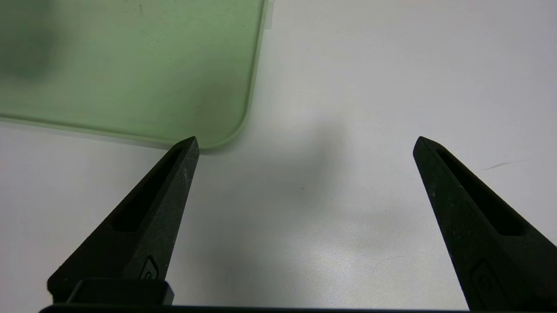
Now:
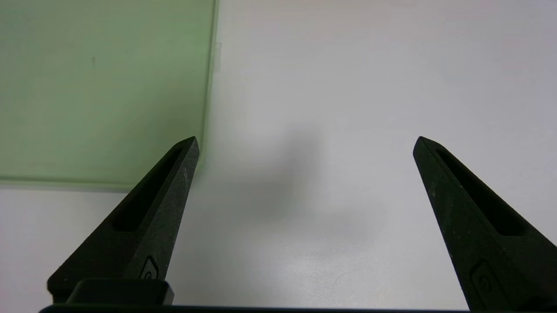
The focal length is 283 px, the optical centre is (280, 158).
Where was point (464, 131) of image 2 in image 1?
[545, 120]
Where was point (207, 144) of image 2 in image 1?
[250, 108]
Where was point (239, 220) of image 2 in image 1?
[277, 191]
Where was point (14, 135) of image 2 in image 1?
[60, 81]
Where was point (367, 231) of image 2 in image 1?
[415, 219]
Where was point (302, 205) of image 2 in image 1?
[346, 183]
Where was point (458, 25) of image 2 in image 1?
out of view
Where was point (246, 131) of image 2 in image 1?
[294, 97]
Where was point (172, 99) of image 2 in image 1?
[218, 56]
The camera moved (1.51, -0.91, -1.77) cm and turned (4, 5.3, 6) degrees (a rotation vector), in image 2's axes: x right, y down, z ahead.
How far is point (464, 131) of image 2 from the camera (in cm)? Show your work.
In image 1: (545, 120)
Lens distortion: small
Without the rotation = (545, 120) rotated by (-4, -5.3, -6) degrees = (494, 118)
Disparity in x = 494 − 464 = 30 px
Pixels from centre = 494 − 280 = 214 px
Depth = (focal length × move right − pixels from centre × move ahead) / disparity = (283 × 1.51 − 214 × (-1.77)) / 30 = (427.33 − (-378.78)) / 30 = 806.11 / 30 = 26.9 cm
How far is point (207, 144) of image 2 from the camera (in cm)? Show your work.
In image 1: (250, 108)
Lens distortion: small
Without the rotation = (250, 108) rotated by (-4, -5.3, -6) degrees = (220, 132)
Disparity in x = 220 − 207 = 13 px
Pixels from centre = 220 − 280 = -60 px
Depth = (focal length × move right − pixels from centre × move ahead) / disparity = (283 × 1.51 − (-60) × (-1.77)) / 13 = (427.33 − 106.2) / 13 = 321.13 / 13 = 24.7 cm
